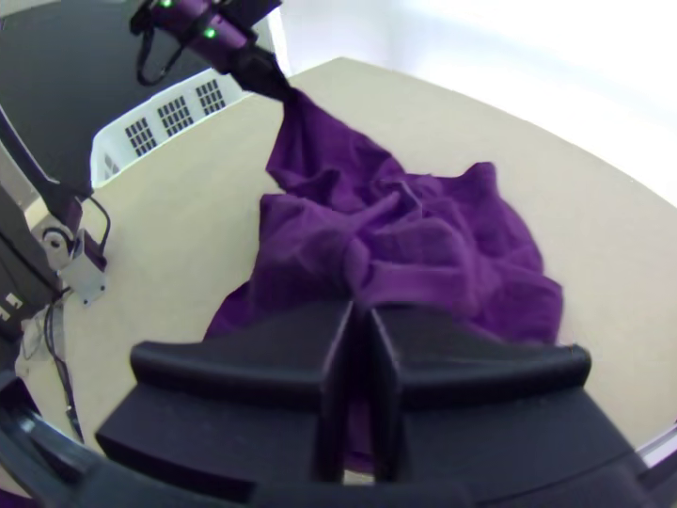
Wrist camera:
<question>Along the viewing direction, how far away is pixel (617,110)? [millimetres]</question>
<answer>It's 311 millimetres away.</answer>
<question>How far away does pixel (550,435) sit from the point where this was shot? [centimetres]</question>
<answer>Estimated at 3.1 centimetres.</answer>
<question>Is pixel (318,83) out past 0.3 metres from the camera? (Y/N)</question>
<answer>Y</answer>
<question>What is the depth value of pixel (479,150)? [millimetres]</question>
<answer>Its depth is about 396 millimetres.</answer>
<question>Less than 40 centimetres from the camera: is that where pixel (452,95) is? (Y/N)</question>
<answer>N</answer>
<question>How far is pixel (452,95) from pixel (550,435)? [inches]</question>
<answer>The distance is about 23.1 inches.</answer>
